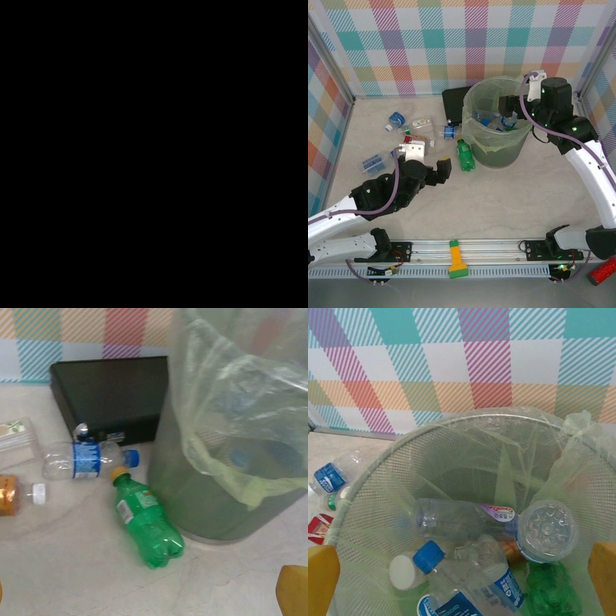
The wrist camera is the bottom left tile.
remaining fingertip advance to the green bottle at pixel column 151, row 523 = 23.8 cm
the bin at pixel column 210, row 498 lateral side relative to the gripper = right
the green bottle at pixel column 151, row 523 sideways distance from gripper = right: 2.1 cm
